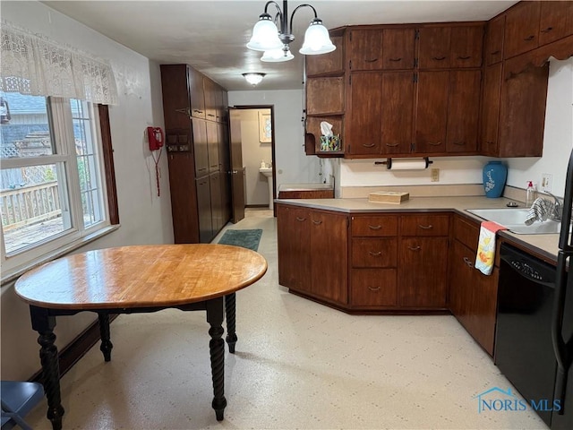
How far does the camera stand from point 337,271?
10.6 ft

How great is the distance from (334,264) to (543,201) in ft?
5.07

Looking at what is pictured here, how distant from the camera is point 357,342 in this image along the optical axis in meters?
2.80

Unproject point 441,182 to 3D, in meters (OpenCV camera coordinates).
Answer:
(1.45, -0.30, 3.63)

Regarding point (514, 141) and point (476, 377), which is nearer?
point (476, 377)

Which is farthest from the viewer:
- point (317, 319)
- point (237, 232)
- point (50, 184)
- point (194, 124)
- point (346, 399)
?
point (237, 232)

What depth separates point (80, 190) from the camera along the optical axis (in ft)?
9.53

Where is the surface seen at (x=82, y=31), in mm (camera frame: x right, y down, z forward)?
(-1521, -1367, 2912)

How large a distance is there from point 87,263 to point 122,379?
0.75 metres

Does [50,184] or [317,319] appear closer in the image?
[50,184]

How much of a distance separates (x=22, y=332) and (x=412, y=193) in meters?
3.14

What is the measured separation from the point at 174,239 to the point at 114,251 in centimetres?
240

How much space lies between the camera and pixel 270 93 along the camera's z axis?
22.8ft

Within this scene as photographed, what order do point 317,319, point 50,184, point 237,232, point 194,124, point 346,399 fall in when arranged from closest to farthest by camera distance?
point 346,399, point 50,184, point 317,319, point 194,124, point 237,232

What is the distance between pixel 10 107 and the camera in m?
2.26

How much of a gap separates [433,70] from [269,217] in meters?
4.63

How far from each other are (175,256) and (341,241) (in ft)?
4.48

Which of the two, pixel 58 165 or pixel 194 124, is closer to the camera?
pixel 58 165

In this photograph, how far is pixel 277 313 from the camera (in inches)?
129

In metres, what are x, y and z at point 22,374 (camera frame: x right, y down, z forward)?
(-1.50, 0.90, 2.22)

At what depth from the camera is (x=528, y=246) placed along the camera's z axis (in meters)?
2.01

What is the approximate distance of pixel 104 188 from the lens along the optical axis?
328cm

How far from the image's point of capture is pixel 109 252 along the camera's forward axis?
2539 mm
